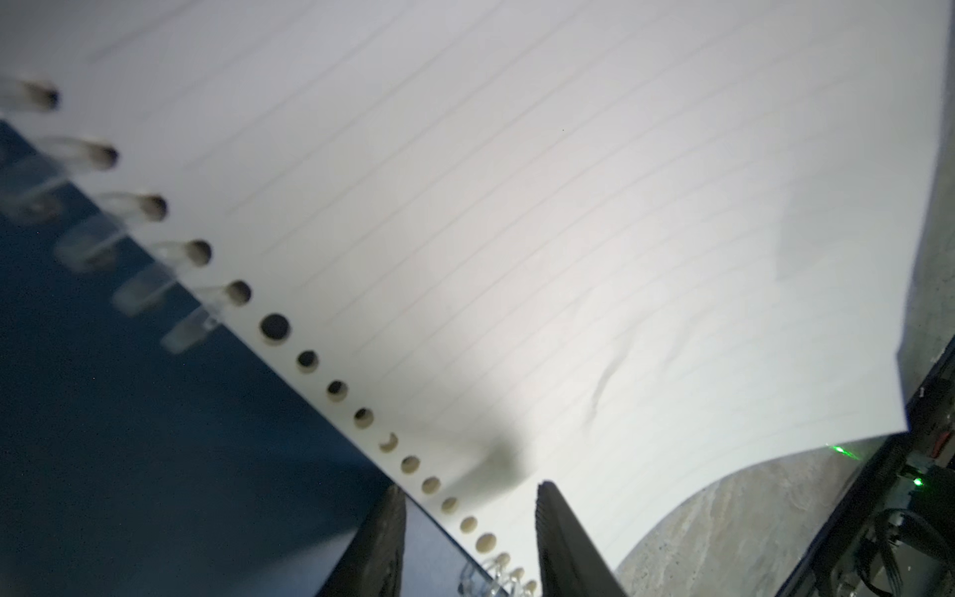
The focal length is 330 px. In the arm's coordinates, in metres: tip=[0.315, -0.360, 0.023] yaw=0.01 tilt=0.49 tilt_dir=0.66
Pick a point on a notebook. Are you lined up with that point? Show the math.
Notebook: at (552, 231)
Spot straight below the gripper: (463, 477)
Error right in the picture ≈ 0.019 m
Error up in the picture ≈ 0.068 m
Picture right, in the arm's axes = (cos(yaw), sin(yaw)) = (cos(0.01), sin(0.01)) = (1.000, 0.010)
Picture up, in the arm's axes = (-sin(yaw), cos(yaw)) = (-0.010, 1.000)
Move = error right × picture right + error up × picture up = 0.019 × (1.000, 0.010) + 0.068 × (-0.010, 1.000) = (0.018, 0.068) m
New position = tip + move = (0.315, -0.360) + (0.018, 0.068) = (0.333, -0.292) m
Distance to move = √(0.018² + 0.068²) = 0.070 m
Lined up (within 0.02 m)? 0.070 ≥ 0.02, so no
